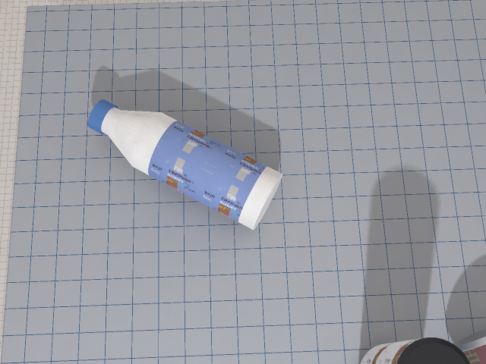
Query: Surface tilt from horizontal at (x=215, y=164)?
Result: About 1°.
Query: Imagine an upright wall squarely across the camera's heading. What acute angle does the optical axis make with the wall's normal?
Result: About 73°.
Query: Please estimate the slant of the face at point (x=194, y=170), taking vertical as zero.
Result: About 66°.
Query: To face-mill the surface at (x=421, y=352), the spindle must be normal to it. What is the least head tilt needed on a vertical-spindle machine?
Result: About 0°.
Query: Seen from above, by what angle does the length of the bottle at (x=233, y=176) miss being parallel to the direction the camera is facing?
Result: About 64°.
